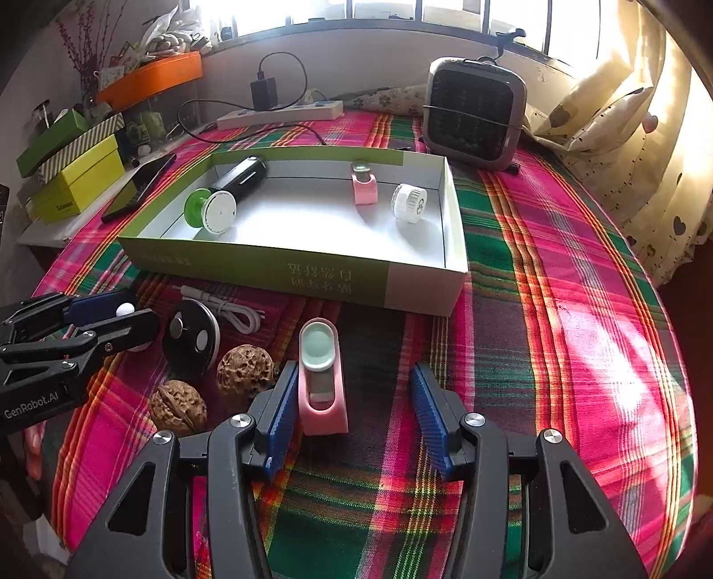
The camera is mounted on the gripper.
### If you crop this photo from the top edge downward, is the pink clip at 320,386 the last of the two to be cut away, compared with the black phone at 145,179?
yes

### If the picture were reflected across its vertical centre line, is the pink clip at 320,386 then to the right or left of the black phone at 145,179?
left

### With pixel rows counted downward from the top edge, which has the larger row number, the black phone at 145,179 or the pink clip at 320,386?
the pink clip

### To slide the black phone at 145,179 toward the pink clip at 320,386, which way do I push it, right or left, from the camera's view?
right

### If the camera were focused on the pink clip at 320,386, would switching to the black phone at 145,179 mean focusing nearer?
no

